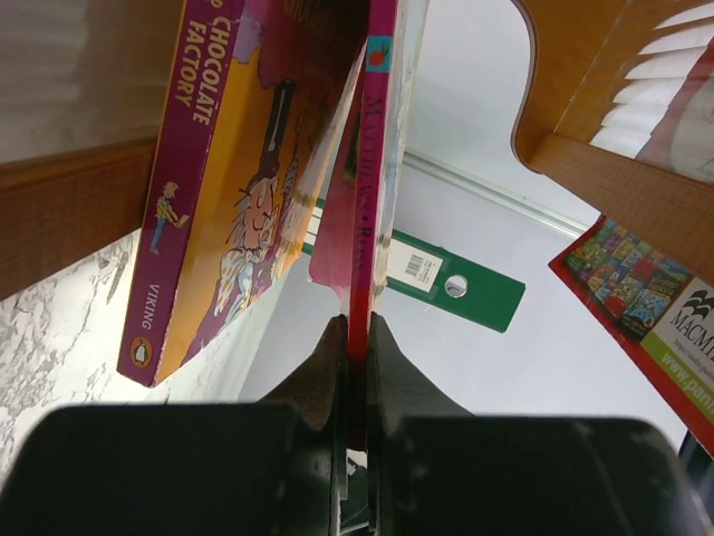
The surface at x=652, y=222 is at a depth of 12.4 centimeters.
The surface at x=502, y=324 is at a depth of 57.5 centimeters.
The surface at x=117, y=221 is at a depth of 9.4 centimeters.
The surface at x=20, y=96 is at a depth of 8.7 centimeters.
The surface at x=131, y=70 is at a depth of 11.5 centimeters.
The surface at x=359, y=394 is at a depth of 8.2 centimeters.
